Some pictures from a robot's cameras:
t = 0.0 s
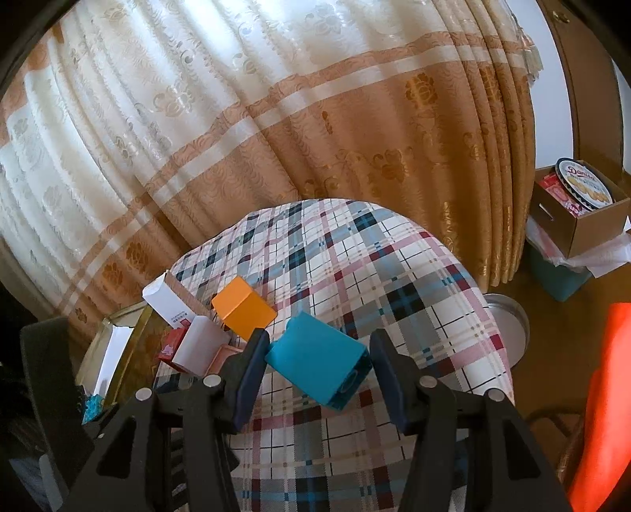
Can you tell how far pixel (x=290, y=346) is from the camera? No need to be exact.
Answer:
104mm
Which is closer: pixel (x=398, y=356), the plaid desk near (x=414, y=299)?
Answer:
pixel (x=398, y=356)
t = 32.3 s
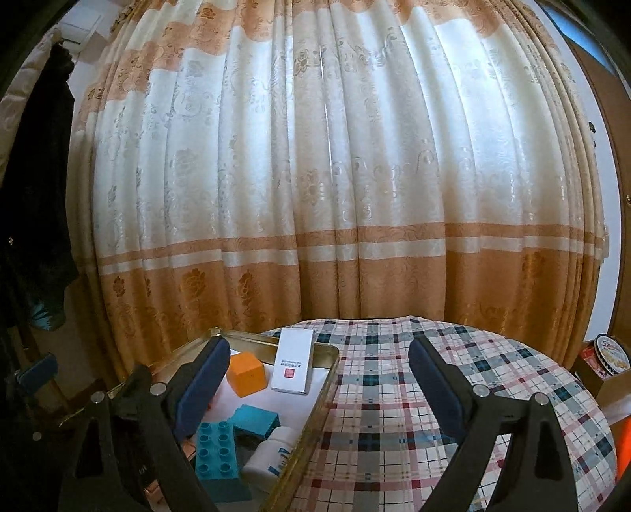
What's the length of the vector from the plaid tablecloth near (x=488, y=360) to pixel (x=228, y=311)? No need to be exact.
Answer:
662mm
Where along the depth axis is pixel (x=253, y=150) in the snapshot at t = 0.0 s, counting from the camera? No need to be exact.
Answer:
355mm
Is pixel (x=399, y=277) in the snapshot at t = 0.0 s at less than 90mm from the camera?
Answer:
no
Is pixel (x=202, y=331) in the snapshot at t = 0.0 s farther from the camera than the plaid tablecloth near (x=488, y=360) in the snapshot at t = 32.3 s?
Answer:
no
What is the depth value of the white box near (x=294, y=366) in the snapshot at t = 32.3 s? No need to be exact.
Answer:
259mm
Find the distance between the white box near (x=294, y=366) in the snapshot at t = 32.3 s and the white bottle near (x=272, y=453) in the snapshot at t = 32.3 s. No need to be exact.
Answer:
123mm
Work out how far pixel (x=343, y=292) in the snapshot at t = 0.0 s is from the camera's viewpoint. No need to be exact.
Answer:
190mm
